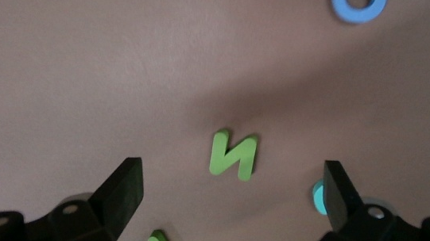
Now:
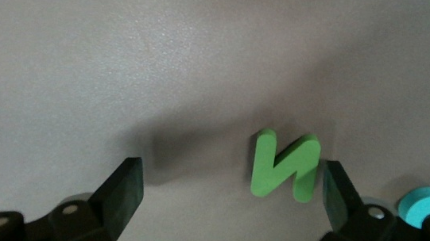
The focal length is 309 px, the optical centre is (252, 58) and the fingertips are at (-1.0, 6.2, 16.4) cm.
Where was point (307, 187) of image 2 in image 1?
[247, 171]
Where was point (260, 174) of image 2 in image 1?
[215, 159]
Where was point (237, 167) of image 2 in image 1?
[200, 154]
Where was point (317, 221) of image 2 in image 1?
[254, 195]
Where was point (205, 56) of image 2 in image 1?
[183, 78]
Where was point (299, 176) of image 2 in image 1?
[242, 162]
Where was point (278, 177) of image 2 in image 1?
[228, 162]
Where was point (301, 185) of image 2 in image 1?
[243, 169]
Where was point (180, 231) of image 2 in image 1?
[161, 197]
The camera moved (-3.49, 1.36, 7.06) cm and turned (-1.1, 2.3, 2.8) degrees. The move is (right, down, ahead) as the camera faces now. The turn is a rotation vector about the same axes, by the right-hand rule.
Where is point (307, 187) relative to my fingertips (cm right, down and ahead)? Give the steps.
Match in image 1: (247, 171)
Lens distortion: small
Without the rotation = (247, 171) rotated by (1.1, -2.3, -2.8) degrees = (240, 165)
Disparity in x = 240 − 307 = -67 px
Pixels from centre = 240 − 252 = -12 px
Depth = (focal length × move right − pixels from centre × move ahead) / disparity = (309 × (-3.49) − (-12) × 7.06) / (-67) = (-1078.41 − (-84.72)) / (-67) = -993.69 / (-67) = 14.8 cm
Right of the camera = (x − centre x) × depth / focal length = (307 − 252) × 14.8 / 309 = 2.6 cm
Down from the camera = (y − centre y) × depth / focal length = (187 − 58) × 14.8 / 309 = 6.2 cm
Offset = (right, down, depth) − fingertips = (2.6, 6.2, 14.8) − (-1.0, 6.2, 16.4) = (3.6, 0.0, -1.6) cm
Would the fingertips close on that exact spot? maybe
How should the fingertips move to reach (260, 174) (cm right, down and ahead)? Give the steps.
Match in image 1: (215, 159)
Lens distortion: small
Without the rotation = (215, 159) rotated by (1.1, -2.3, -2.8) degrees = (207, 155)
Disparity in x = 207 − 260 = -53 px
Pixels from centre = 207 − 252 = -45 px
Depth = (focal length × move right − pixels from centre × move ahead) / disparity = (309 × (-3.49) − (-45) × 7.06) / (-53) = (-1078.41 − (-317.7)) / (-53) = -760.71 / (-53) = 14.4 cm
Right of the camera = (x − centre x) × depth / focal length = (260 − 252) × 14.4 / 309 = 0.4 cm
Down from the camera = (y − centre y) × depth / focal length = (174 − 58) × 14.4 / 309 = 5.4 cm
Offset = (right, down, depth) − fingertips = (0.4, 5.4, 14.4) − (-1.0, 6.2, 16.4) = (1.4, -0.8, -2.0) cm
Would the fingertips close on that exact spot? yes
